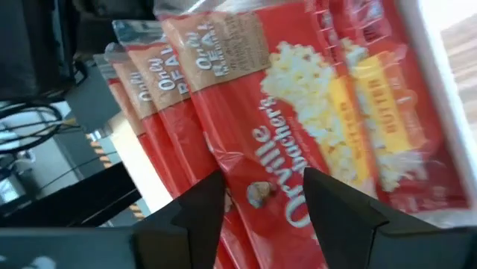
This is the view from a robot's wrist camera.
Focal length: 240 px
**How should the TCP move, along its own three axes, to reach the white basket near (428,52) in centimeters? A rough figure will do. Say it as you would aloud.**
eleven centimetres to the right / five centimetres up / seven centimetres forward

